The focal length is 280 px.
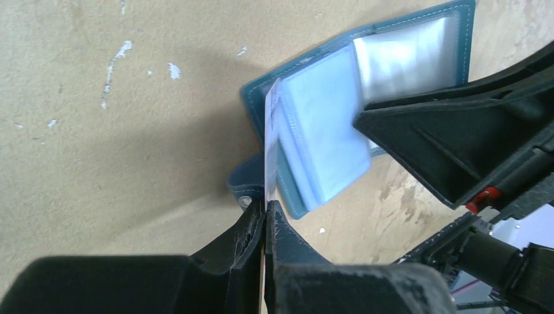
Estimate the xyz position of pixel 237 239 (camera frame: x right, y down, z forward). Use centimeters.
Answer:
(-1.4, 2.6, 9.0)

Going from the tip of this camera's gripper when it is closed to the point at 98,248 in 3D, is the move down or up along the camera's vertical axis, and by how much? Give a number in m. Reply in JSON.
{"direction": "down", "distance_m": 0.018}

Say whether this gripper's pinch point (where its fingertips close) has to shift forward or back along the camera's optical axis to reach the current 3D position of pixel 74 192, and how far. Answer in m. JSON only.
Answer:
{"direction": "back", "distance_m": 0.026}

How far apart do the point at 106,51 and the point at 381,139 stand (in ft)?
0.517

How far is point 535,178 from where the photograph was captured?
14.3 cm

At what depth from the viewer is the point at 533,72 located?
0.503ft

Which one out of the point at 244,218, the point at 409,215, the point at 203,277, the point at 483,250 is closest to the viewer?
the point at 203,277

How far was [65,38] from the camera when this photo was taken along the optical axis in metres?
0.105

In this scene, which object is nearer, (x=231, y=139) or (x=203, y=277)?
(x=203, y=277)

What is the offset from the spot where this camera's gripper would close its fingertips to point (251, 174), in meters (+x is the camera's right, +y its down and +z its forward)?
(-0.010, -0.017, 0.015)

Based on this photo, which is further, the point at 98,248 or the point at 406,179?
the point at 406,179

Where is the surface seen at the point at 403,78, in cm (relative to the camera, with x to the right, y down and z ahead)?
(8.3, -5.5, 18.9)

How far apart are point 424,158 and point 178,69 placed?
5.85 inches

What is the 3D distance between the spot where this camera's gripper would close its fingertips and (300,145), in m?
0.049

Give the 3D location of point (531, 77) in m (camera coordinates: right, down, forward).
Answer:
(0.122, -0.040, 0.135)

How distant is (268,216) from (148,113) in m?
0.073

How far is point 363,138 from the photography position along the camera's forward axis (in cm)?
20.3

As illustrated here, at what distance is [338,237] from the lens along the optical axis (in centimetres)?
24.8

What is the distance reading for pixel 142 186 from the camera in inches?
5.45

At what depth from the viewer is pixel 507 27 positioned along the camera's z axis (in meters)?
0.308

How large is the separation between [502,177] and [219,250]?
6.09 inches

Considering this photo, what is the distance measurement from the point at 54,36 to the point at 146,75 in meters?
0.033

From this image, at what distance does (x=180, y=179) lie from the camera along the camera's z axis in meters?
0.149

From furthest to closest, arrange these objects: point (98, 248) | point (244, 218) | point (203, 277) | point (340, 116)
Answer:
point (340, 116) > point (98, 248) > point (244, 218) > point (203, 277)

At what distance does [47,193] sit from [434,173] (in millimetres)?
200

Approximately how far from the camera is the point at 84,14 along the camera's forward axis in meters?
0.106
